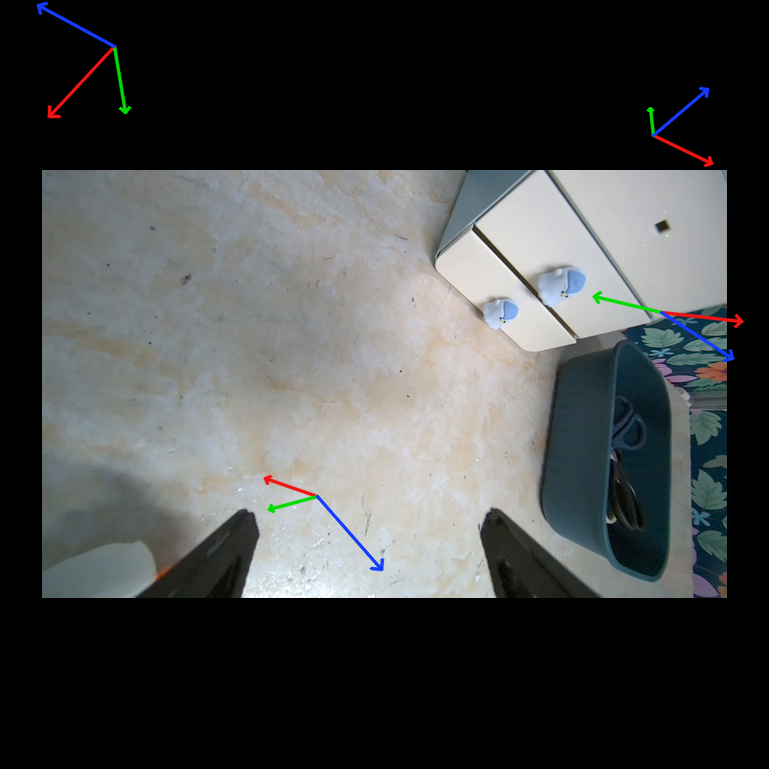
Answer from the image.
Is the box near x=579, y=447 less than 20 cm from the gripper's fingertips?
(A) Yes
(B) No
(B) No
